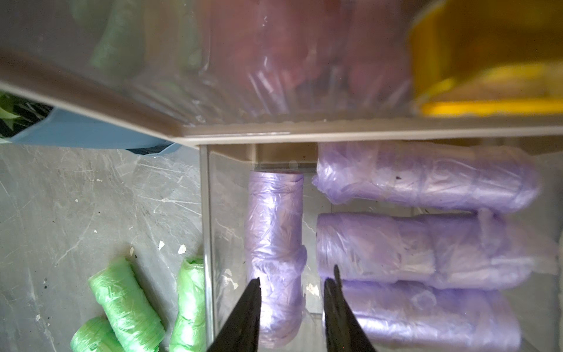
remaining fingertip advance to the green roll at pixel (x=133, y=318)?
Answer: 7 cm.
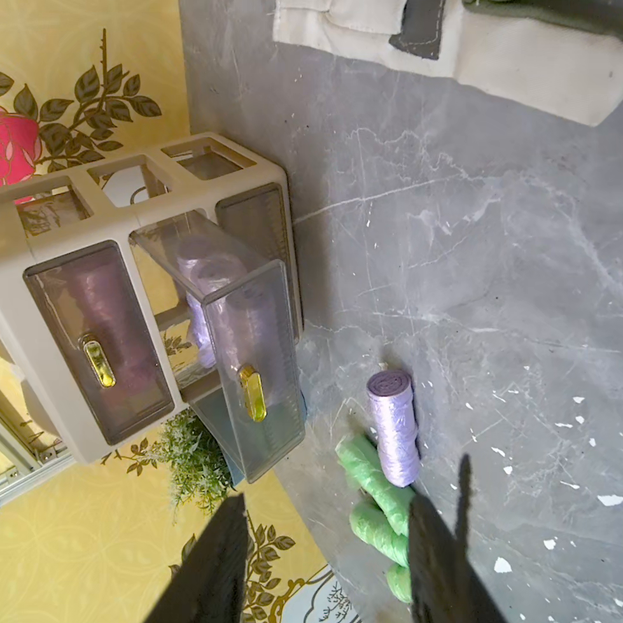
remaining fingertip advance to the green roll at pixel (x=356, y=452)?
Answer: 27 cm.
